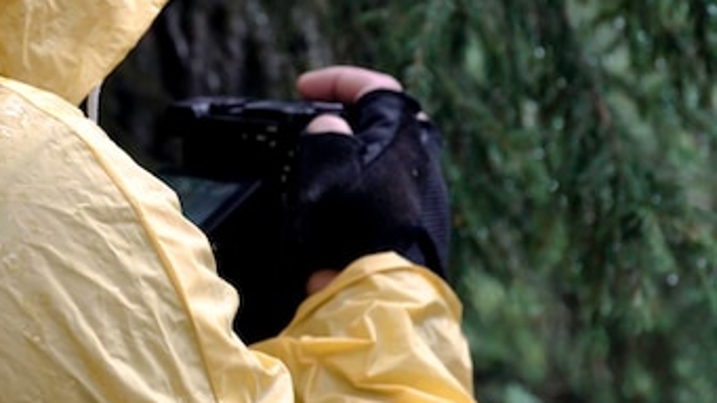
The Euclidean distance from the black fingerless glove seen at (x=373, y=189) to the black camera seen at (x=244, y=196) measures 2.9 inches.
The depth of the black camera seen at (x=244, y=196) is 47.8 inches.
